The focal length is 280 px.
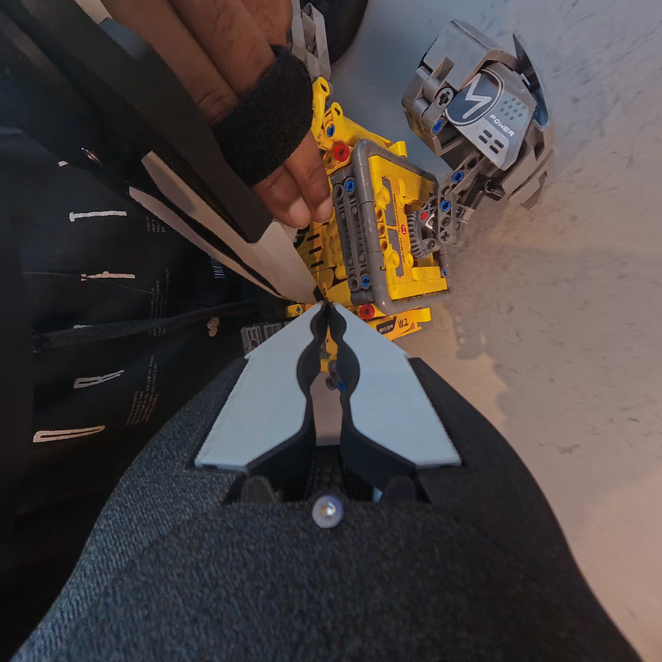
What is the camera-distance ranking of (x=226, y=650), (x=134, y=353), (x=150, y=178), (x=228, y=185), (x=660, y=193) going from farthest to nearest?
(x=134, y=353)
(x=660, y=193)
(x=150, y=178)
(x=228, y=185)
(x=226, y=650)

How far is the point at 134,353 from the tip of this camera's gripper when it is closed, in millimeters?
183

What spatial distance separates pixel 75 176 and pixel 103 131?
184 millimetres

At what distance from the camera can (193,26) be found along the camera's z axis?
0.08m

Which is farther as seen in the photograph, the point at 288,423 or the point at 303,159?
the point at 303,159

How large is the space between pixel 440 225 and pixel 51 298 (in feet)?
0.86

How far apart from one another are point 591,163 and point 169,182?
206 millimetres

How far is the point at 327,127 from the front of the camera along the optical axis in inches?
5.29

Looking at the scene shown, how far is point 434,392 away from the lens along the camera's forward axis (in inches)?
3.24

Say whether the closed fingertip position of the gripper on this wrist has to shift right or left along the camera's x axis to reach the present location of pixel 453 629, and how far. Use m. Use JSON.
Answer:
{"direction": "right", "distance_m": 0.017}

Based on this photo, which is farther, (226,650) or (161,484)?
(161,484)

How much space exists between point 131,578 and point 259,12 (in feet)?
0.46

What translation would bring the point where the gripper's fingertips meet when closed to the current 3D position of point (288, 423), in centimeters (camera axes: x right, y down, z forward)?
(-1.1, 3.8, -8.0)

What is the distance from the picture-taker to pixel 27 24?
0.06m

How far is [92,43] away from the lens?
0.06 m

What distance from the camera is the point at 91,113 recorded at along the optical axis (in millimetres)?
78

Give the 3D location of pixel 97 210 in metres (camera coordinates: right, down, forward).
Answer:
(-0.179, -0.092, 0.212)

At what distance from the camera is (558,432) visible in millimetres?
181

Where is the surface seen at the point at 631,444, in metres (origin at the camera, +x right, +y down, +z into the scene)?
(0.170, 0.065, 0.157)

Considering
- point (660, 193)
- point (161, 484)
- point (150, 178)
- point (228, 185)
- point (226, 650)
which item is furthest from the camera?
point (660, 193)

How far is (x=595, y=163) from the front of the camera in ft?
0.48

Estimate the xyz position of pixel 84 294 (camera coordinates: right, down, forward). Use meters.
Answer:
(-0.182, -0.027, 0.205)

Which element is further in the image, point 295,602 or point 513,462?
point 513,462

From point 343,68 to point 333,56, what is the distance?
0.038 feet

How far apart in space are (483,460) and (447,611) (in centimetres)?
3.2

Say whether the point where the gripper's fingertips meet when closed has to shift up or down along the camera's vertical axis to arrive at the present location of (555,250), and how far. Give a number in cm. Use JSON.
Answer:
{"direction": "up", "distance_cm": 3.3}

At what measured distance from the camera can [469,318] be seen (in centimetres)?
20.7
